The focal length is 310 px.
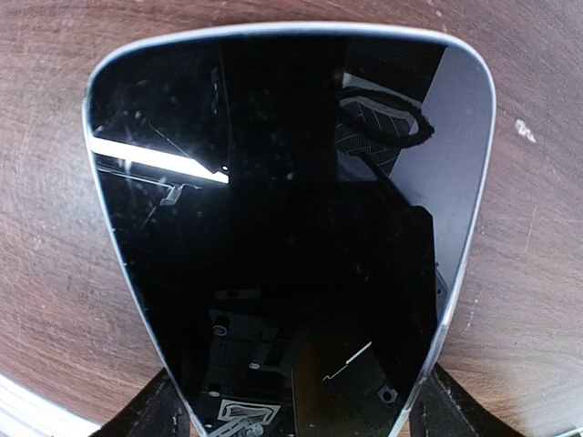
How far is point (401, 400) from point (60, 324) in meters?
0.120

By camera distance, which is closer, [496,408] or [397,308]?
[397,308]

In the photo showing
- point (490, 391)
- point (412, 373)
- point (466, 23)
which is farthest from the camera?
point (490, 391)

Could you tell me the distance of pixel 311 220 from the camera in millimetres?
61

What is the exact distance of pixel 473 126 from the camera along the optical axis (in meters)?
0.058

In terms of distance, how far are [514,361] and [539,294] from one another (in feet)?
0.123

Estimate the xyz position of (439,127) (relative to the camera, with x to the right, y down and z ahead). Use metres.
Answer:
(0.029, -0.018, 0.057)

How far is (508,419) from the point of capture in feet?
0.404

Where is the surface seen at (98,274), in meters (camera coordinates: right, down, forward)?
(-0.057, 0.017, 0.076)

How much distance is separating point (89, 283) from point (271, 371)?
0.195 feet

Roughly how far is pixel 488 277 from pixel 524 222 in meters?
0.020

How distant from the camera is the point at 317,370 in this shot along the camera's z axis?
0.242ft

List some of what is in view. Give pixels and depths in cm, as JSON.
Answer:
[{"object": "black-screened phone", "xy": [291, 209], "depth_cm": 6.0}]

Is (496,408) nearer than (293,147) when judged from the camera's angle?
No

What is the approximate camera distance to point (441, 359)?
0.093m

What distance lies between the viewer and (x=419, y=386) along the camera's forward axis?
0.075 meters

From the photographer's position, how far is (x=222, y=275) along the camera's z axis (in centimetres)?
6.4

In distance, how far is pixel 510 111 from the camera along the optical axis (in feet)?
0.202
